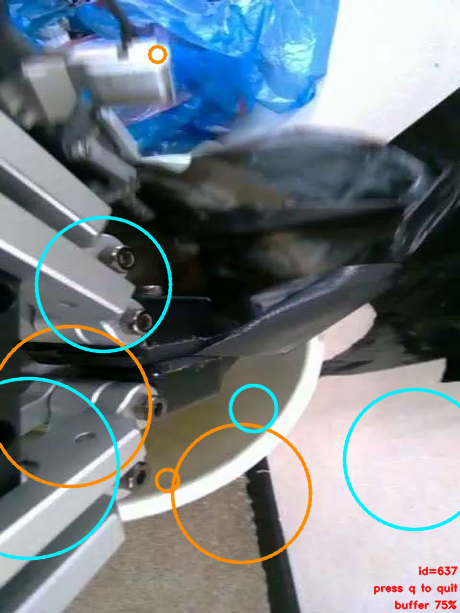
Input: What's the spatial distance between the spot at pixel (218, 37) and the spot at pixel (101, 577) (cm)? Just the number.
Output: 87.9
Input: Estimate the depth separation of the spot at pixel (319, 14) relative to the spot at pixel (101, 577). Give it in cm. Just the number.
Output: 10.2
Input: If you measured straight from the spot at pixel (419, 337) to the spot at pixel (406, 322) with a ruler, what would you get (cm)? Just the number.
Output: 3.3
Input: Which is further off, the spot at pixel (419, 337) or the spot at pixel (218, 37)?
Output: spot at pixel (218, 37)
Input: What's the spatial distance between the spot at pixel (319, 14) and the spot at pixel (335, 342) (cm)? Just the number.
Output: 58.8
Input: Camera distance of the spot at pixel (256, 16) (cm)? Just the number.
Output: 53.4
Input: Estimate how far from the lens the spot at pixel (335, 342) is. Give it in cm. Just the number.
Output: 48.9
